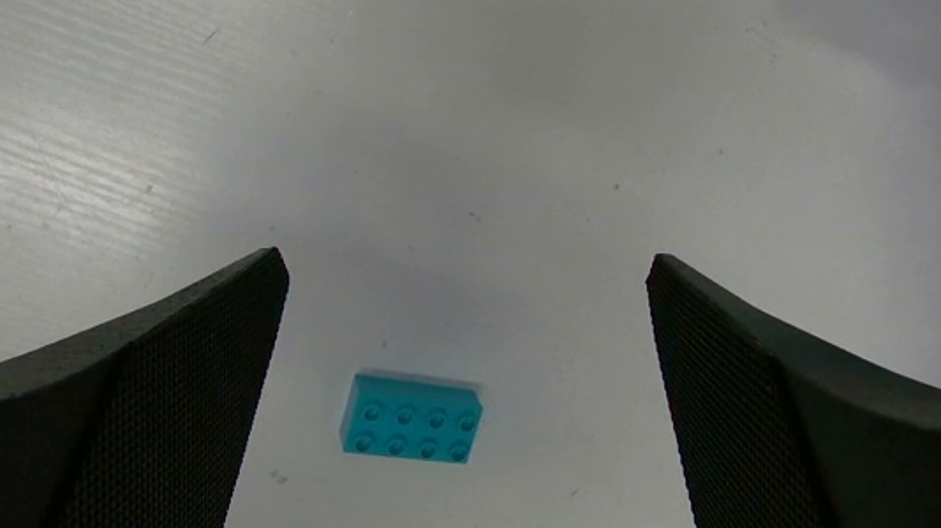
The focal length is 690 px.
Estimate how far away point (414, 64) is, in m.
0.312
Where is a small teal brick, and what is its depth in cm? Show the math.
Location: (397, 418)
Opposite edges: (346, 412), (477, 427)
Size in pixels = sqrt((477 - 346)^2 + (427 - 412)^2) = 132 px
True size: about 6.4 cm
Distance from the camera = focal length * true size / size in pixels = 690 * 6.4 / 132 = 33.5 cm
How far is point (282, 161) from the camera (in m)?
0.303
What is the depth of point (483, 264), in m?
0.341
